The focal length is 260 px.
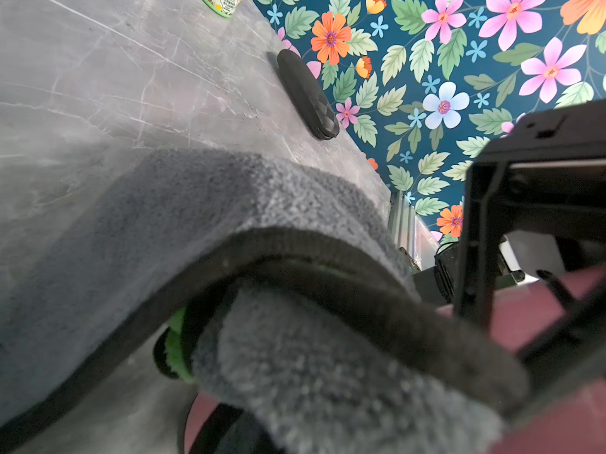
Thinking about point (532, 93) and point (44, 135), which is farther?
point (532, 93)

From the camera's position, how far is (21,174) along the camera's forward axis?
0.520ft

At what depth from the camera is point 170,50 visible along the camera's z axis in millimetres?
289

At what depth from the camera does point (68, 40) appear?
0.700 ft

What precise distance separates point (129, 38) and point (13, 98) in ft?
0.419

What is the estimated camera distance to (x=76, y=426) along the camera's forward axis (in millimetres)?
131

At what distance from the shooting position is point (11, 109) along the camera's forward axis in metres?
0.169

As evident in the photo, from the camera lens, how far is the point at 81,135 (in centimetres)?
18.9

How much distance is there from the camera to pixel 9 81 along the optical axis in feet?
0.572

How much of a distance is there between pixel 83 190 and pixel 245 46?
340mm

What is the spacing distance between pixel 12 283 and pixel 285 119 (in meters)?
0.337

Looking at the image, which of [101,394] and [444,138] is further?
[444,138]

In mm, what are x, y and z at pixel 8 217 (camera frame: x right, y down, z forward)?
(-157, -5, 147)

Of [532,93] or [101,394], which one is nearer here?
[101,394]

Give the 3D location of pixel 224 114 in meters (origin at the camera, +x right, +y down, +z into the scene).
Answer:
(-0.090, -0.121, 0.304)

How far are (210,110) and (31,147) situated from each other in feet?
0.522

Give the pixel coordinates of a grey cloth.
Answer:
(219, 210)

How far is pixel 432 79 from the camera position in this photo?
1.677ft
